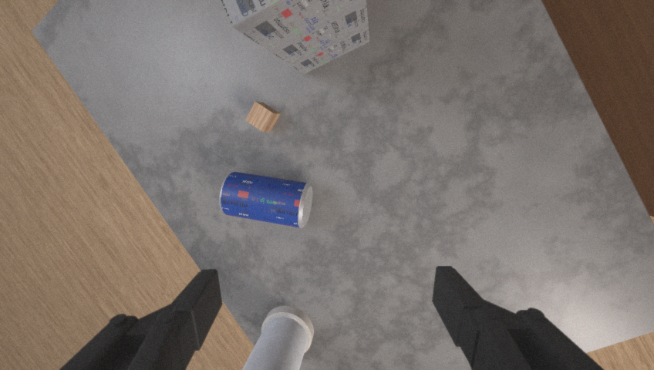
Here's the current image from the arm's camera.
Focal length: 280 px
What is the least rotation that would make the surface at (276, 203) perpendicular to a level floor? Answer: 79°
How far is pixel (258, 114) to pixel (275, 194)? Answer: 11.5 cm
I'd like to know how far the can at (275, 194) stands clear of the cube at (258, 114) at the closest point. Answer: 6.3 cm
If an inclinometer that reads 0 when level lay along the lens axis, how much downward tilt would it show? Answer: 74°
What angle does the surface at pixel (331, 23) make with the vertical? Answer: 0°
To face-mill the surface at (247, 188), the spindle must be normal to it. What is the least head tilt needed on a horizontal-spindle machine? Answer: 53°
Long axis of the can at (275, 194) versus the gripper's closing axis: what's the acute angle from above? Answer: 7°
